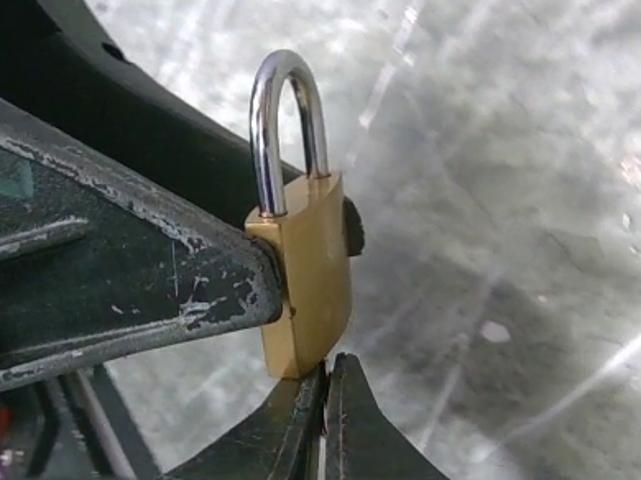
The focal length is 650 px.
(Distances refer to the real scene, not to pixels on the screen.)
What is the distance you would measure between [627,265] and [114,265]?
0.352 ft

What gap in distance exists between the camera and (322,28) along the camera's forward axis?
0.841 feet

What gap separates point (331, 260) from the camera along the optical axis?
0.13 m

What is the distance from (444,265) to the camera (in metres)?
0.18

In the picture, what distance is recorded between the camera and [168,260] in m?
0.11

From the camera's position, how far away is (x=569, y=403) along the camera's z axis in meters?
0.14

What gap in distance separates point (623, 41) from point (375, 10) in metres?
0.10

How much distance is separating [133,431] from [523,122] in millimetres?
235

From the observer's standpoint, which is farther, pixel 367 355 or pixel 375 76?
pixel 375 76

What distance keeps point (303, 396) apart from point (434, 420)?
0.07m

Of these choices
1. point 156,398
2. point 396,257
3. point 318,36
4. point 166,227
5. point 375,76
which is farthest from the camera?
point 156,398

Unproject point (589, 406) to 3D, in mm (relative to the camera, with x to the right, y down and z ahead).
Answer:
(60, 37, 139)

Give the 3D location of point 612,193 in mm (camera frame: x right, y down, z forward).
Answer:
(67, -11, 147)

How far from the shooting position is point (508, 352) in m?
0.16

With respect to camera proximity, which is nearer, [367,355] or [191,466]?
[191,466]

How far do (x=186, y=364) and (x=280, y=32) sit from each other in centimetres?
14.8

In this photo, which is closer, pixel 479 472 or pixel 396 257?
pixel 479 472

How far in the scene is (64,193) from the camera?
0.382 feet

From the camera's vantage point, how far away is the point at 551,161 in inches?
6.37

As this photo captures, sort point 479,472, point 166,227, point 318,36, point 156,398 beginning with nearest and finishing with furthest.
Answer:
point 166,227, point 479,472, point 318,36, point 156,398

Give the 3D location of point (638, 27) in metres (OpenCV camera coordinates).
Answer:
(0.075, -0.050, 0.152)

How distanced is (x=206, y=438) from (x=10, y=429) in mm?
220

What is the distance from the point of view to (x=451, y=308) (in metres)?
0.18
